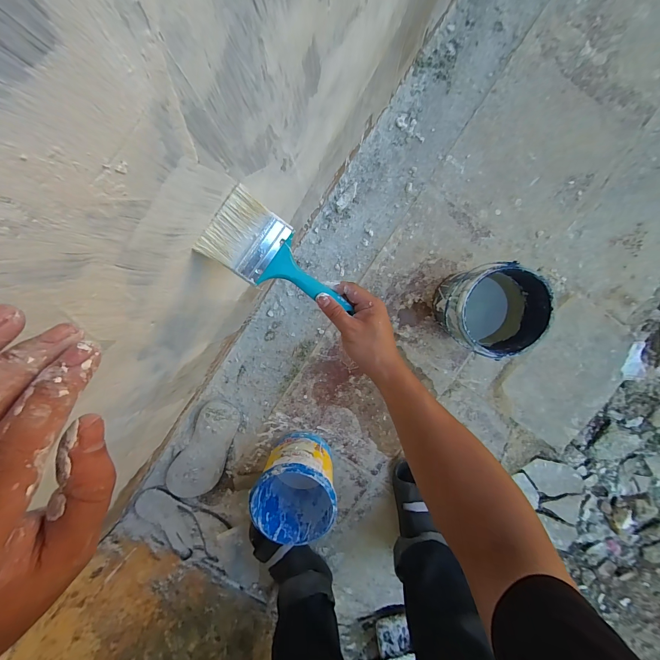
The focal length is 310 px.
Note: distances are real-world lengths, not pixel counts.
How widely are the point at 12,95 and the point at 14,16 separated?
26 millimetres

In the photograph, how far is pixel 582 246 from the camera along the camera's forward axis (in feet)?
2.18

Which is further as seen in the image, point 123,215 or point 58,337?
point 123,215

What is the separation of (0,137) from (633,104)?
969 millimetres

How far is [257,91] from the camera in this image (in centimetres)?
25.1

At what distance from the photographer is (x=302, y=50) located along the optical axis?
272 millimetres

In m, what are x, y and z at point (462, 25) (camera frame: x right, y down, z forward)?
(0.258, -0.592, 0.604)

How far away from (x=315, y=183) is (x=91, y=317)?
0.40m

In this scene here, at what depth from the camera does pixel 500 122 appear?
62.6 cm

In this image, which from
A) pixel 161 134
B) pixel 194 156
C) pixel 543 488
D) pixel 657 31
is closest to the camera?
pixel 161 134

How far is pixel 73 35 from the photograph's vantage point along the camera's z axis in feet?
0.41

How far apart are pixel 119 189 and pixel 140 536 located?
89.9 cm

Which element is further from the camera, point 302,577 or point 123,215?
point 302,577

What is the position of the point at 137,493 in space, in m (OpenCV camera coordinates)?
(-0.462, 0.392, 0.745)

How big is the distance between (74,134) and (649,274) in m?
0.96

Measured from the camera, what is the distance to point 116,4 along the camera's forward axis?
0.13 meters

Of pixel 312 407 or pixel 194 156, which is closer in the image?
pixel 194 156

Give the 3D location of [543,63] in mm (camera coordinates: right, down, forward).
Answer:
(421, -525, 611)

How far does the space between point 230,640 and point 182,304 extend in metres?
0.81

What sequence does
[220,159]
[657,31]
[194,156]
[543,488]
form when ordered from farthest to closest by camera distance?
1. [543,488]
2. [657,31]
3. [220,159]
4. [194,156]

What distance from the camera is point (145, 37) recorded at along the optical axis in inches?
5.97

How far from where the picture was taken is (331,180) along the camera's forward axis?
1.915 feet

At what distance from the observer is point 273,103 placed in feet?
0.92
